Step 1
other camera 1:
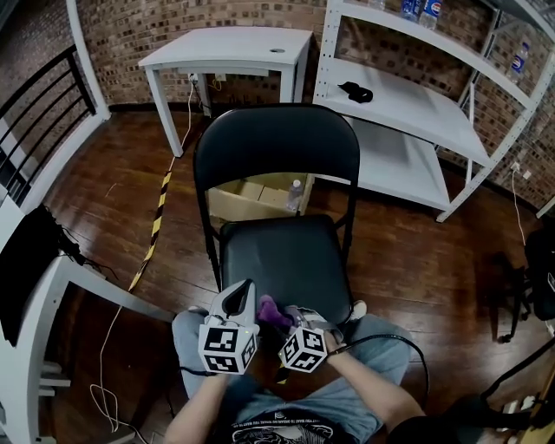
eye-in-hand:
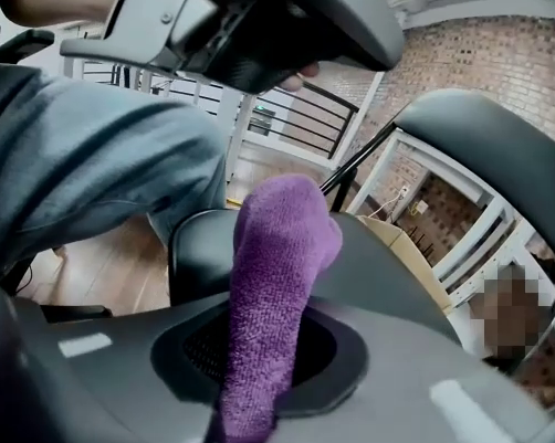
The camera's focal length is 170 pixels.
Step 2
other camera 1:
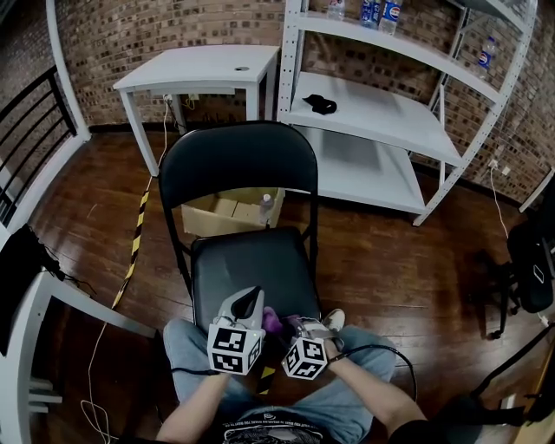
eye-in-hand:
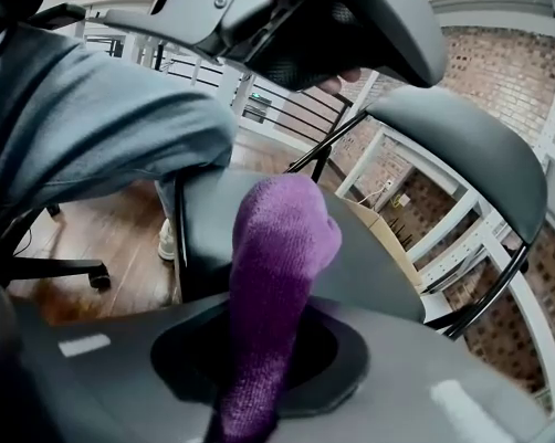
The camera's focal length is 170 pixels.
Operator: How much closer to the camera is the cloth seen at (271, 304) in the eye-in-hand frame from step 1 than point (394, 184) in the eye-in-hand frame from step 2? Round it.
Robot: 1.3 m
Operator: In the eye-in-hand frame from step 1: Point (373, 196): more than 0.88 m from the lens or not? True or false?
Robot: True
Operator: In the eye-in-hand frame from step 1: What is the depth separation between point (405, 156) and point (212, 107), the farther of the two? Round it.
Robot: 0.4 m
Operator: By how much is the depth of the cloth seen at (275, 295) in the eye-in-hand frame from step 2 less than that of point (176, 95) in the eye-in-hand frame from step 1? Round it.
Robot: 1.5 m
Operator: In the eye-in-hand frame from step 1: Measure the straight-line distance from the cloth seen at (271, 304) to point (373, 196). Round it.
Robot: 2.0 m
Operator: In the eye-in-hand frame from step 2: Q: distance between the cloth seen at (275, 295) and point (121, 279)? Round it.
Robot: 0.6 m
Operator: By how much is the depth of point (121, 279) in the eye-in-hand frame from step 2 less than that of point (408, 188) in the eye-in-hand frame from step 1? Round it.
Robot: 0.9 m
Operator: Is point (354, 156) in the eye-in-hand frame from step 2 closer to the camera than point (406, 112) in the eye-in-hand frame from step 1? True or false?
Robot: False
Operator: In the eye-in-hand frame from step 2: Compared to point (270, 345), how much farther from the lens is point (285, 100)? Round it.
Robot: 1.9 m
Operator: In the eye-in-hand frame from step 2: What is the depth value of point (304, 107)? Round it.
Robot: 2.0 m
